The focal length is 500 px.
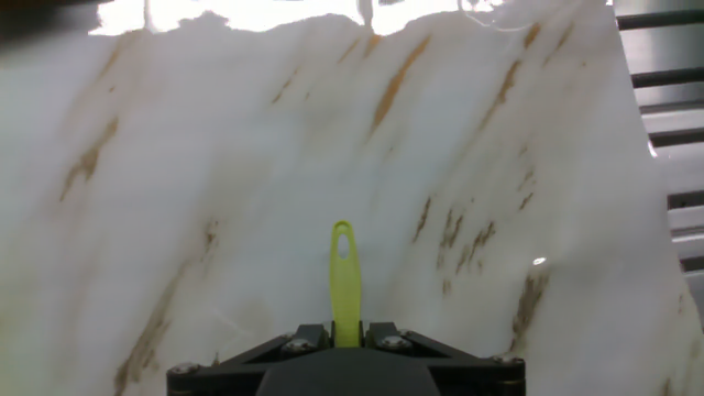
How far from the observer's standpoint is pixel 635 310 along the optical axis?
0.291m

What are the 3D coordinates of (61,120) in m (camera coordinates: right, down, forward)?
(-0.170, -0.042, 0.288)

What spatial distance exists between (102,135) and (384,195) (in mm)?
167

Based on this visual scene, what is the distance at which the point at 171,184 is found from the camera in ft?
0.940

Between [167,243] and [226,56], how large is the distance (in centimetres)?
11.6

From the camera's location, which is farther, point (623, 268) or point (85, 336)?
point (623, 268)

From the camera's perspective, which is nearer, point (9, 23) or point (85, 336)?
point (85, 336)

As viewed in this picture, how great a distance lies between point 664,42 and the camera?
320mm

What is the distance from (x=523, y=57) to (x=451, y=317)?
0.166 metres

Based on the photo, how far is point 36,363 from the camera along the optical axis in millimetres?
267

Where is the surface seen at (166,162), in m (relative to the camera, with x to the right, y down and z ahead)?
(-0.109, -0.018, 0.288)

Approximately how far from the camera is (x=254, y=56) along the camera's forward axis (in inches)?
11.86

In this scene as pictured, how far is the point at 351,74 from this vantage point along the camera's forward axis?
303mm

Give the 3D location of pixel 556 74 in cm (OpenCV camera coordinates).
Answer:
(12.5, -7.4, 31.1)

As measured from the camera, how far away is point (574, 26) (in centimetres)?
31.7

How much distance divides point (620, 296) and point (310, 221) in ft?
0.611

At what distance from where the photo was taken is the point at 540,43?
1.031 ft

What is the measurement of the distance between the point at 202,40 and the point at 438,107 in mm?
148

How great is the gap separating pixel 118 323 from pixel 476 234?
0.208 metres

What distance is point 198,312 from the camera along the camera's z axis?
27.7 centimetres
